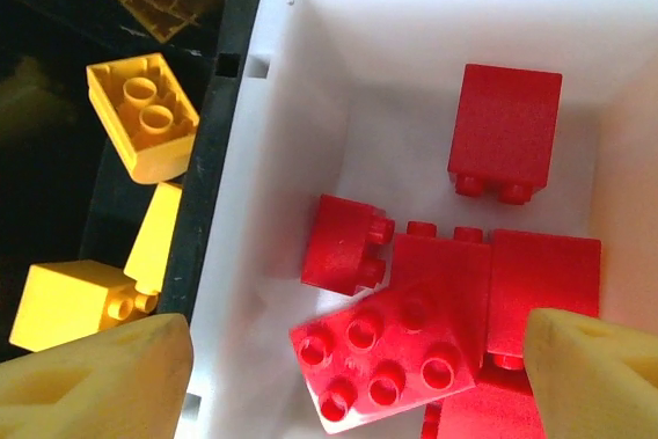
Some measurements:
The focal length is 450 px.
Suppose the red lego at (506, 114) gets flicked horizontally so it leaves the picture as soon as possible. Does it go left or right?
right
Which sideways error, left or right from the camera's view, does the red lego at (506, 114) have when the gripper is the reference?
right
